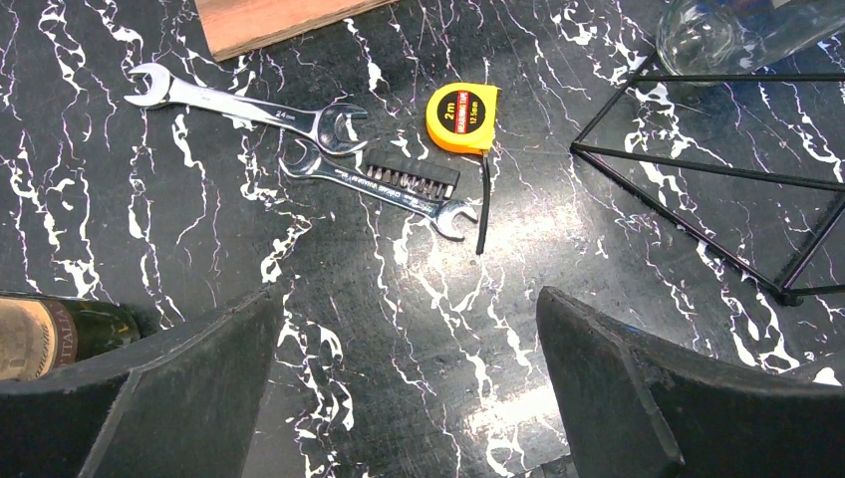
* **the yellow tape measure at pixel [461, 104] physical width:** 55 millimeters.
* **distance the wooden board at pixel [244, 24] to the yellow tape measure at pixel [461, 104]:** 212 millimeters.
* **more distant of the dark gold-labelled bottle / the wooden board:** The wooden board.
